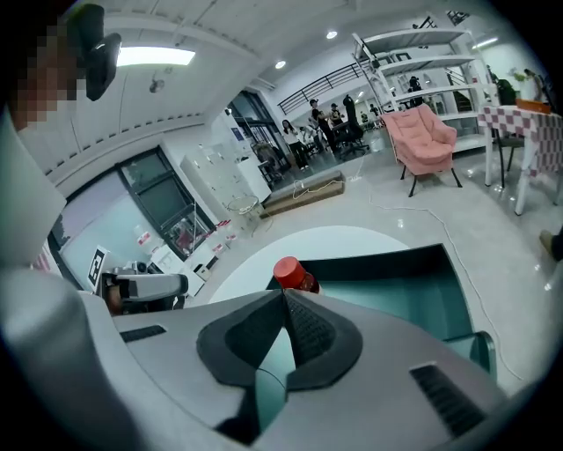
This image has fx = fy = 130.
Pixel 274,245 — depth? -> 1.4 ft
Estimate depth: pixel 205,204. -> 8.2 ft
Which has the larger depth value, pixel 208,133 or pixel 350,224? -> pixel 208,133
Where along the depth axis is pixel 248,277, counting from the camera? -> 1.2 ft
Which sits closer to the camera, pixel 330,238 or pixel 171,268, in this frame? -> pixel 330,238
